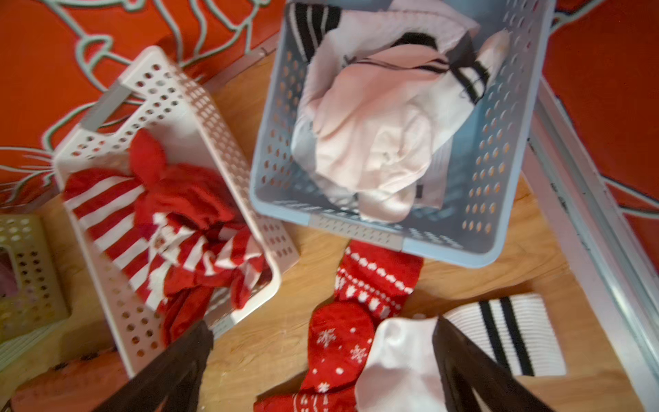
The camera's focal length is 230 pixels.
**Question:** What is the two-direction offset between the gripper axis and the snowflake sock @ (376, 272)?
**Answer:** Right: 5.9 centimeters and down: 9.5 centimeters.

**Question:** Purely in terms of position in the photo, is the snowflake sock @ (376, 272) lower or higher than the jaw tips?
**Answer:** Higher.

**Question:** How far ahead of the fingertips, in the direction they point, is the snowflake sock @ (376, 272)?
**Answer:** Approx. 13.7 centimeters.

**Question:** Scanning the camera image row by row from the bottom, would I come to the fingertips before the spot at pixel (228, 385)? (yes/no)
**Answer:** No.

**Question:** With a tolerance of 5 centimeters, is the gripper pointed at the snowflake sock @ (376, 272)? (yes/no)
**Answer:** No.

